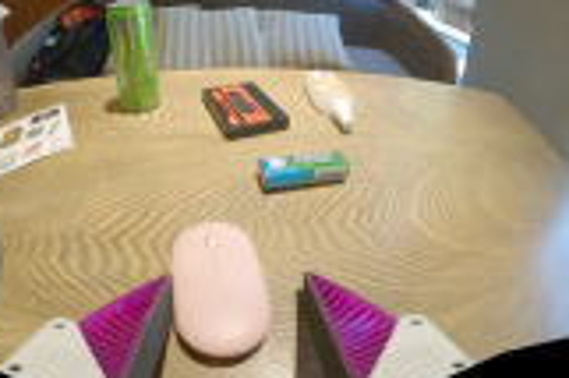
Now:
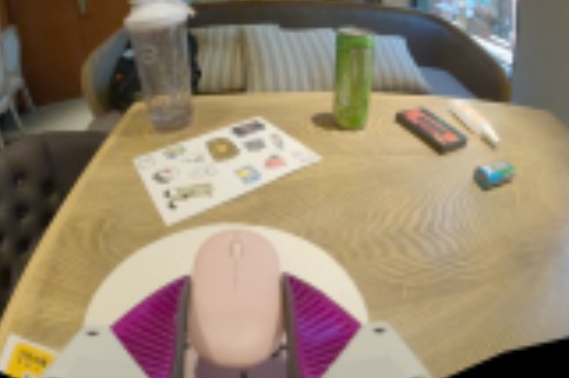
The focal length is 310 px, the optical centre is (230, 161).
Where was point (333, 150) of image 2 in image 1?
[95, 135]
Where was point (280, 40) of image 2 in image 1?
[191, 20]
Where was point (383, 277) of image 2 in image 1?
[26, 278]
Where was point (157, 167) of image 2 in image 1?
out of view
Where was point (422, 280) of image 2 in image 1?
[58, 298]
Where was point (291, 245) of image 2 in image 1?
out of view
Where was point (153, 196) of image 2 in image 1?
out of view
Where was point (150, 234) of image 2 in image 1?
out of view
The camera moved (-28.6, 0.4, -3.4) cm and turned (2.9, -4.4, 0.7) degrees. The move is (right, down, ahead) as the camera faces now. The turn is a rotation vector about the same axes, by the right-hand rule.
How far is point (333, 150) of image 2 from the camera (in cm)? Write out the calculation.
Match in image 1: (95, 135)
Lens distortion: too large to triangulate
Depth by eye ≈ 41.3 cm
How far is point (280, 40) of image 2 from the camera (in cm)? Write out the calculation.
Match in image 1: (191, 20)
Lens distortion: too large to triangulate
Depth by eye ≈ 120.9 cm
